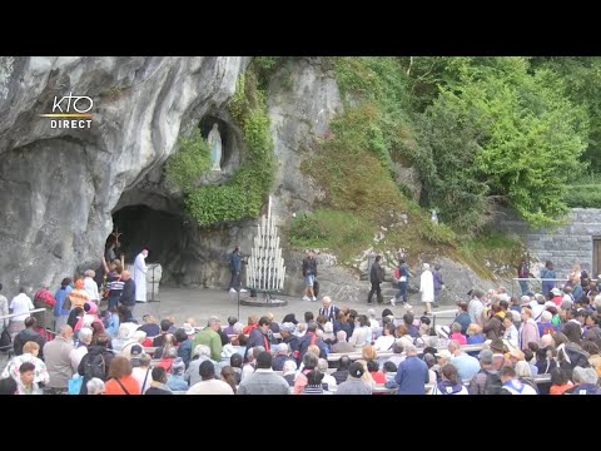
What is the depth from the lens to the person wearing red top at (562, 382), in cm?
939.1
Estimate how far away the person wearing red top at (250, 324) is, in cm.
1290.2
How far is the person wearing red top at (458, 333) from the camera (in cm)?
1314.8
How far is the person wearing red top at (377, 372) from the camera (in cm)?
1026.6
